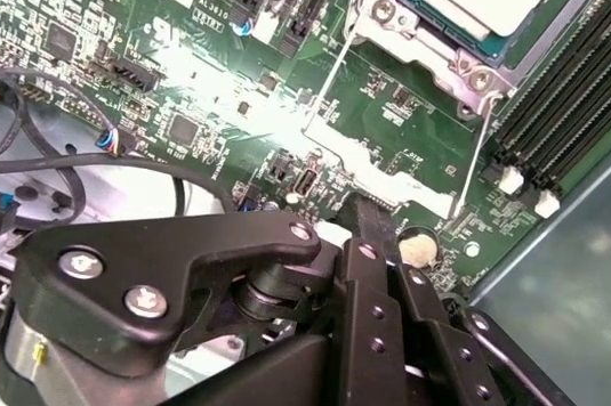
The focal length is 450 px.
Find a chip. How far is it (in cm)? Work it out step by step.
Location: (59, 43)
Edge pixels: (46, 37), (74, 47)
Size in pixels = sqrt((74 - 46)**2 + (47 - 37)**2) = 30 px
Actual size ~ 1.2 cm
Depth = focal length * actual size / size in pixels = 450 * 1.2 / 30 = 18.0 cm
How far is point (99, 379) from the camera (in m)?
0.070
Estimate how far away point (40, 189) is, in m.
0.245
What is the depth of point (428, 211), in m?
0.218
